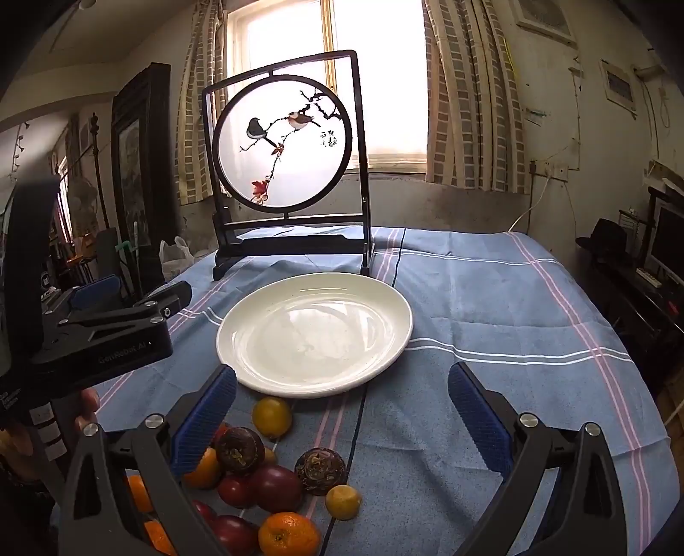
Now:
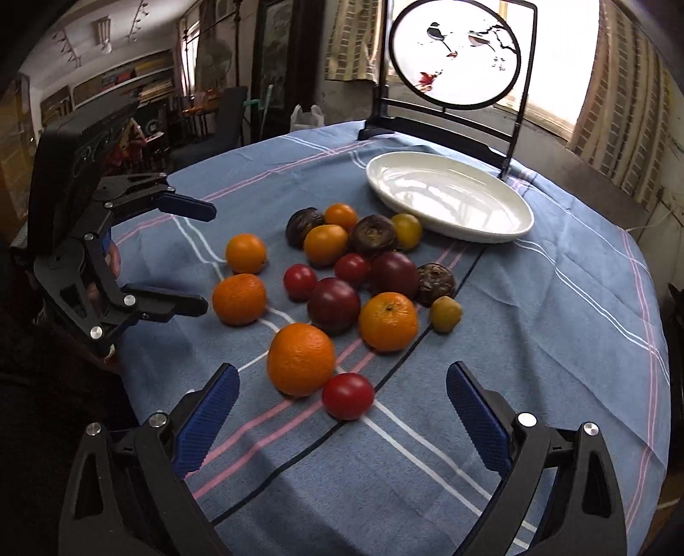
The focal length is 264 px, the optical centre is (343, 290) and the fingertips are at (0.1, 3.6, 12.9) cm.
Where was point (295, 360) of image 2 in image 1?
out of view
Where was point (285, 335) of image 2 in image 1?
out of view
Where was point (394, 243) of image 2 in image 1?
[260, 454]
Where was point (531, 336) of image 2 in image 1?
[448, 470]
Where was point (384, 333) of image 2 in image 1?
out of view
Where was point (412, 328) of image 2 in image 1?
[310, 543]
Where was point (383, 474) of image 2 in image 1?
out of view
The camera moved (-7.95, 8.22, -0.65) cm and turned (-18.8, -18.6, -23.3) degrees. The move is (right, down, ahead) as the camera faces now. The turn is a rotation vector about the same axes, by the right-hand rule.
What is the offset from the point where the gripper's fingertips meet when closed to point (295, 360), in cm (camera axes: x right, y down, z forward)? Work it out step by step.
Same point in image 1: out of view, so can't triangulate
Estimated depth ≈ 13.8 cm
Right of the camera ≈ -2.7 cm
Down from the camera ≈ 3.7 cm
Offset = (right, down, depth) - fingertips = (-2.7, 3.7, 13.8) - (0.1, 3.6, 12.9) = (-2.8, 0.1, 0.9) cm
Between the fingers? maybe
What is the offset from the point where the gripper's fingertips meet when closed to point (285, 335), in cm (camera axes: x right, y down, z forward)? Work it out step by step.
Same point in image 1: out of view, so can't triangulate
Estimated depth ≈ 14.7 cm
Right of the camera ≈ -3.4 cm
Down from the camera ≈ 2.6 cm
Offset = (right, down, depth) - fingertips = (-3.4, 2.6, 14.7) - (0.1, 3.6, 12.9) = (-3.5, -1.0, 1.8) cm
Between the fingers? no
